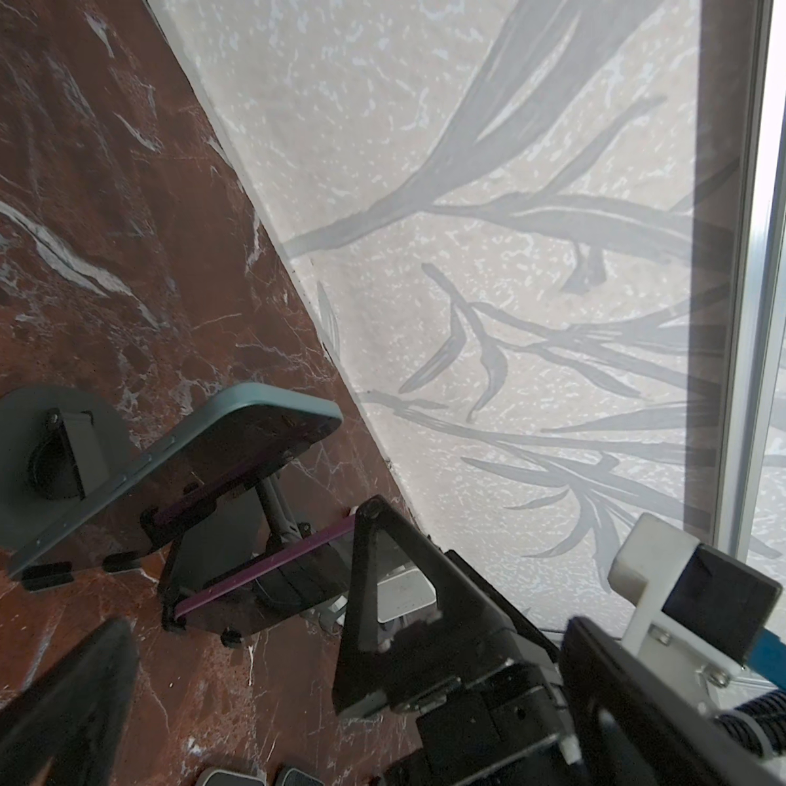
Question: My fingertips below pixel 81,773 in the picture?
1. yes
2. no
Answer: 2. no

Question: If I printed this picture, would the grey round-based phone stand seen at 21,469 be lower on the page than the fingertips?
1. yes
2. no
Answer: 2. no

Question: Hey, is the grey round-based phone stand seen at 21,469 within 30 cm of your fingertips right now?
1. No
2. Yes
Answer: 2. Yes

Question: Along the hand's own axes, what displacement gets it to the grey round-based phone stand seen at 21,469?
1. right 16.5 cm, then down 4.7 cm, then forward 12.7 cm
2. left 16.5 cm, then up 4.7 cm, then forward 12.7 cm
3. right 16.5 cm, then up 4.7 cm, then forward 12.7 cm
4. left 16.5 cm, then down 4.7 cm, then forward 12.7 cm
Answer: 4. left 16.5 cm, then down 4.7 cm, then forward 12.7 cm

